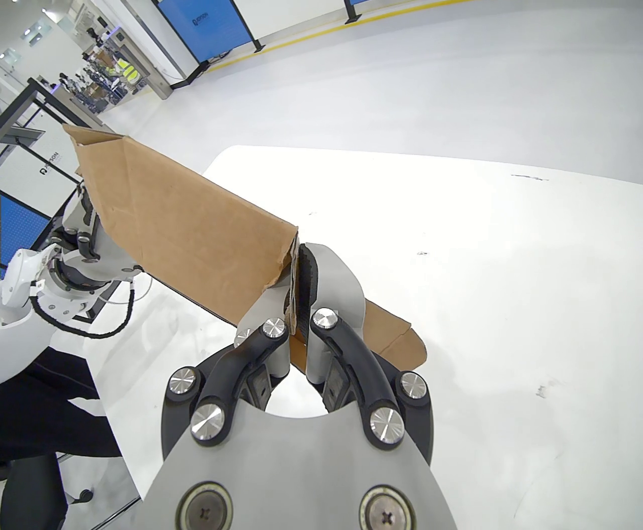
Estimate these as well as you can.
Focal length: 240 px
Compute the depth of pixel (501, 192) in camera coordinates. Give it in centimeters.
about 26.2 centimeters
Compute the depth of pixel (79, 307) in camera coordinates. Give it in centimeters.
about 28.9 centimeters
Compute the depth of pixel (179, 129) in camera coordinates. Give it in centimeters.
about 273.9 centimeters
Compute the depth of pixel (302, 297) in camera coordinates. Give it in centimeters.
about 12.0 centimeters
